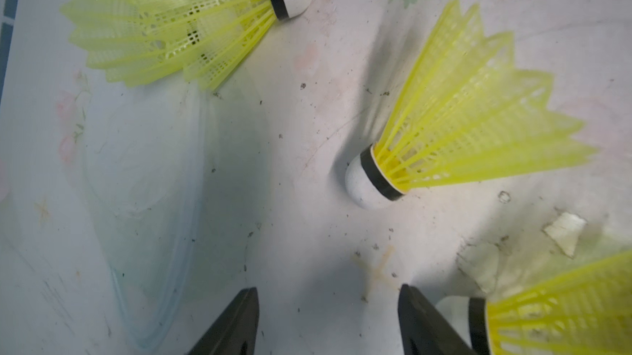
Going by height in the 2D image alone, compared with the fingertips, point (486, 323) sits lower.
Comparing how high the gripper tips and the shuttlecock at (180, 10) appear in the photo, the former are lower.
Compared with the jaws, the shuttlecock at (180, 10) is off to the left.
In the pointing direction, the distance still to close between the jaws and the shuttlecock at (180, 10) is 7.7 cm.
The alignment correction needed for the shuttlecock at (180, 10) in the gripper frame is 7.4 cm to the left and 9.3 cm up.
